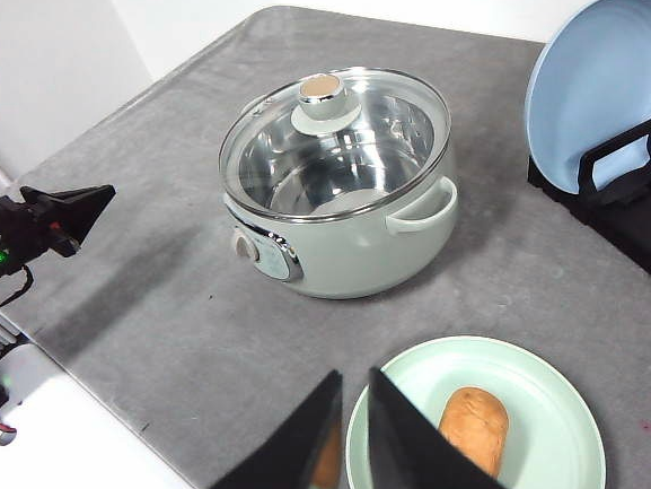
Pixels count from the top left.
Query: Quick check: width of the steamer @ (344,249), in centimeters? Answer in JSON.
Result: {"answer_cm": 21.4}
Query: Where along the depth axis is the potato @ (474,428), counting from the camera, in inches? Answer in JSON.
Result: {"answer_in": 15.3}
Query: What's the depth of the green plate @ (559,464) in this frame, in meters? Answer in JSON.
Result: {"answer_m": 0.404}
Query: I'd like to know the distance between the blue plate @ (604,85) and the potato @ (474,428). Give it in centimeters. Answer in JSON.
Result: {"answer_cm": 38.6}
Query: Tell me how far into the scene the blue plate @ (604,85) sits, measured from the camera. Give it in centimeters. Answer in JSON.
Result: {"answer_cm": 53.8}
